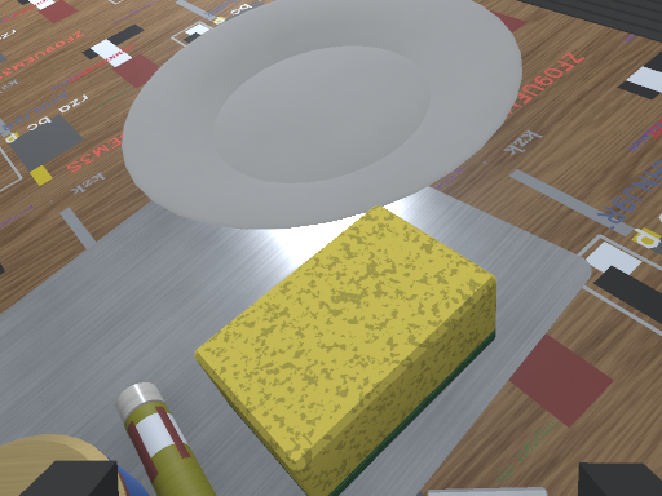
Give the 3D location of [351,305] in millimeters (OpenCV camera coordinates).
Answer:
(7, 20, 206)

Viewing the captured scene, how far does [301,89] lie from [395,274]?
19.4 centimetres

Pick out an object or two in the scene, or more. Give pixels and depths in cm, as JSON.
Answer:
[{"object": "plate", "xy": [320, 109], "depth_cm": 34.9}, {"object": "sponge", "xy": [352, 348], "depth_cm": 19.5}]

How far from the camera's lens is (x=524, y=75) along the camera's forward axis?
33.7 cm

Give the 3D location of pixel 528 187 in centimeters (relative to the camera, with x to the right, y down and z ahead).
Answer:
(9.4, -2.9, 27.9)

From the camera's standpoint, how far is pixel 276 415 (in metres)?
0.184

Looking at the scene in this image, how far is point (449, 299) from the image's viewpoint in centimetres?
20.0

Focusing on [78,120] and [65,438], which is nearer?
[65,438]

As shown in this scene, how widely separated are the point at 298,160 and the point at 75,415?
0.167 m

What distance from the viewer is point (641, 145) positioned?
0.925 feet

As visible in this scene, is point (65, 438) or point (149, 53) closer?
point (65, 438)

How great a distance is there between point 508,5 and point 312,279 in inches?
10.82

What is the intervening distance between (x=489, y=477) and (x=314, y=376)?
0.226 feet

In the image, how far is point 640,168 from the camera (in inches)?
10.73

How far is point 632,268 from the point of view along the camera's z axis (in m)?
0.238

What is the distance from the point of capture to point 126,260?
11.92 inches

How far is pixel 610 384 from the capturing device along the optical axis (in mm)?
209

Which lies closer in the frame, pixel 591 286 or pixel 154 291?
pixel 591 286
